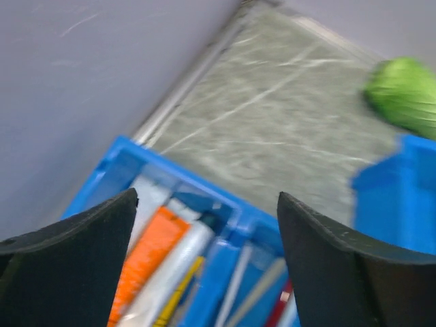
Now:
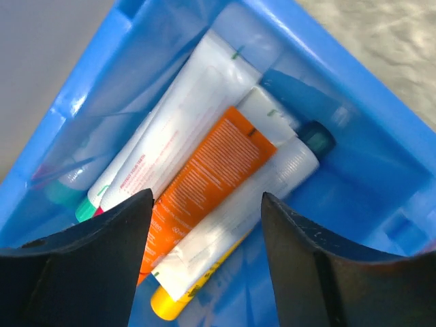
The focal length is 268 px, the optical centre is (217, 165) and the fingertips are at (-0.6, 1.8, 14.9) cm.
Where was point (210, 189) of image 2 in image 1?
[154, 253]
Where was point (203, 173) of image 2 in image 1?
[149, 244]
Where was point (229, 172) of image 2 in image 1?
[163, 241]
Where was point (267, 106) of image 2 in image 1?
[179, 206]
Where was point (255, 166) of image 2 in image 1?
[177, 236]
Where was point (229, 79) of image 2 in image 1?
[154, 195]
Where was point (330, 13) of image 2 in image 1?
[209, 160]
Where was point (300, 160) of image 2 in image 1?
[202, 231]
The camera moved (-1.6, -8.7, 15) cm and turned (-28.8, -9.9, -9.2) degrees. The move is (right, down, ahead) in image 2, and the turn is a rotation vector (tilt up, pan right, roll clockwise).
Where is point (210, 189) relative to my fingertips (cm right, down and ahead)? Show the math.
Match in image 1: (154, 253)
Lens distortion: small
Without the rotation = (154, 253) rotated by (28.8, 9.9, 9.2) degrees = (201, 108)
Shift in y = 108 - 189 = -81 px
Pixels from centre = 108 - 165 = -57 px
Depth = (focal length * move down - pixels from centre * move ahead) / shift = (268 * (-8.7) - (-57) * 15) / (-81) = (-2331.6 - (-855)) / (-81) = -1476.6 / (-81) = 18.2 cm
Right of the camera = (x - centre x) * depth / focal length = (210 - 217) * 18.2 / 268 = -0.5 cm
Down from the camera = (y - centre y) * depth / focal length = (189 - 165) * 18.2 / 268 = 1.6 cm
Offset = (right, down, depth) - fingertips = (-0.5, 1.6, 18.2) - (-0.6, 1.8, 14.9) = (0.1, -0.2, 3.3) cm
Between the fingers? no
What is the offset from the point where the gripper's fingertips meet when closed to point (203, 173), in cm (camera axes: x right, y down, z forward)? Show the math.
Match in image 1: (149, 244)
Lens distortion: small
Without the rotation = (149, 244) rotated by (28.8, 9.9, 9.2) degrees = (197, 98)
Shift in y = 98 - 173 = -75 px
Pixels from centre = 98 - 165 = -67 px
Depth = (focal length * move down - pixels from centre * move ahead) / shift = (268 * (-8.7) - (-67) * 15) / (-75) = (-2331.6 - (-1005)) / (-75) = -1326.6 / (-75) = 17.7 cm
Right of the camera = (x - centre x) * depth / focal length = (203 - 217) * 17.7 / 268 = -0.9 cm
Down from the camera = (y - centre y) * depth / focal length = (173 - 165) * 17.7 / 268 = 0.5 cm
Offset = (right, down, depth) - fingertips = (-0.9, 0.5, 17.7) - (-0.6, 1.8, 14.9) = (-0.3, -1.3, 2.8) cm
Between the fingers? no
